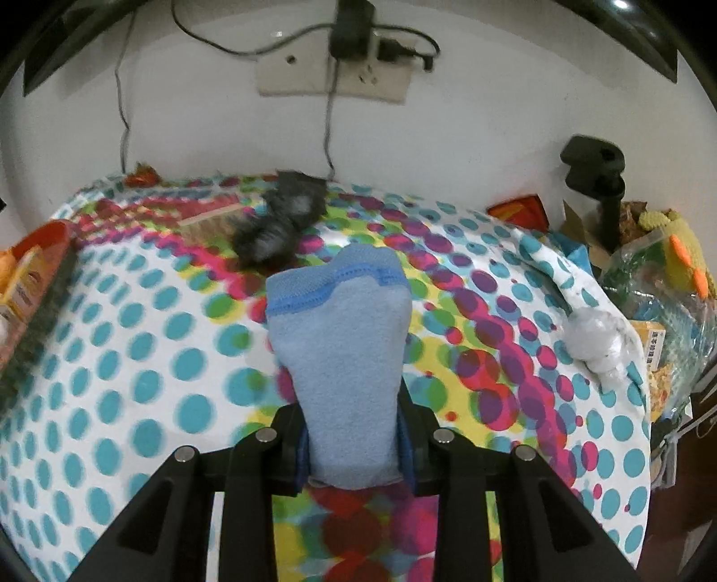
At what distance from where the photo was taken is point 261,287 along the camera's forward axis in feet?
0.634

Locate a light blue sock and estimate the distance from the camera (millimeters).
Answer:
(341, 340), 90 millimeters

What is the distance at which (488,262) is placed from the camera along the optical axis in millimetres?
244

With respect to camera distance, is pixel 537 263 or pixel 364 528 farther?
pixel 537 263

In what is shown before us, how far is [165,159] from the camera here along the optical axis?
302mm

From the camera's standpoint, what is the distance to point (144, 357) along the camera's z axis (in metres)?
0.140

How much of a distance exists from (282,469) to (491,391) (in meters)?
0.138

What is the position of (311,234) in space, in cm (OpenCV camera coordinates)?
(-4.0, -6.2, 24.1)

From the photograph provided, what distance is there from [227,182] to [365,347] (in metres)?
0.331

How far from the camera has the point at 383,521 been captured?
0.326 feet

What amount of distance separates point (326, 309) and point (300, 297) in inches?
0.50

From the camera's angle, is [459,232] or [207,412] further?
[459,232]

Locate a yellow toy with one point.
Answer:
(681, 255)

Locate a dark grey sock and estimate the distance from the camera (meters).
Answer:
[278, 224], 0.194 meters

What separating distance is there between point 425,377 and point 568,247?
11.03 inches

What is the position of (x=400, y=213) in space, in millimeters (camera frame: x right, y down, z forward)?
(49, -97, 283)

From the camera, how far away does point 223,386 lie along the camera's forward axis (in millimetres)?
139

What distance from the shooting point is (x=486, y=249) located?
0.847 feet

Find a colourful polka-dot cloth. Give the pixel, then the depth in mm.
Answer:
(135, 358), 138 mm

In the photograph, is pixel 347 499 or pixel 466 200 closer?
pixel 347 499

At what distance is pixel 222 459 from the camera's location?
0.067m
